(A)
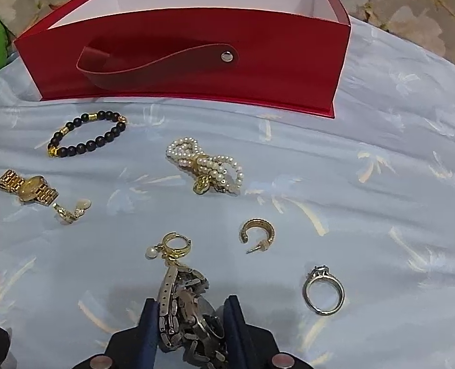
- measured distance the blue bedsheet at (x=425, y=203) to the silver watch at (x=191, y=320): 18.8 cm
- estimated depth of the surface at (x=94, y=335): 10.7 cm
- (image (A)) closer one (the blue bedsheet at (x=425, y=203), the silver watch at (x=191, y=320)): The silver watch
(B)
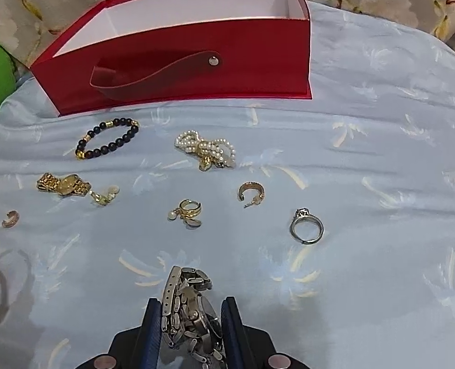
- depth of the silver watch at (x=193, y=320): 10.5 cm
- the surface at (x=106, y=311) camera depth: 14.4 cm
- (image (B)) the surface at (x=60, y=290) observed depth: 15.6 cm
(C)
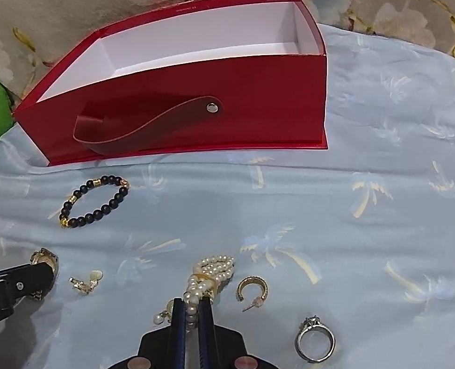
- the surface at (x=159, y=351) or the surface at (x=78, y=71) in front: The surface at (x=159, y=351)
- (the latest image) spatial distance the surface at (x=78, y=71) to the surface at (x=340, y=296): 44.2 cm
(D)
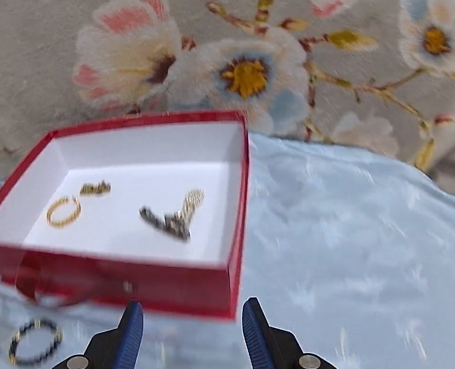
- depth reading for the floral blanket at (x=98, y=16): 32.4 cm
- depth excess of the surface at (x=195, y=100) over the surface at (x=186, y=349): 20.3 cm
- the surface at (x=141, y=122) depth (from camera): 41.1 cm
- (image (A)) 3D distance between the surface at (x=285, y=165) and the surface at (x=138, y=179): 9.9 cm
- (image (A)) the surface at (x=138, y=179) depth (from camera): 18.4 cm
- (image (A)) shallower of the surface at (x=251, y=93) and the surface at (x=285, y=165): The surface at (x=285, y=165)
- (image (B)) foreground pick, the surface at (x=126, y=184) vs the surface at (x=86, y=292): The surface at (x=86, y=292)
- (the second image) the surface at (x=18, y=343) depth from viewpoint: 12.7 cm
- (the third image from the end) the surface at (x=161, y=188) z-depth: 21.4 cm
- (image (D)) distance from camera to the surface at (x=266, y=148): 44.6 cm
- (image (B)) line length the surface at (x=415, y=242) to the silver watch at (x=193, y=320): 15.1 cm
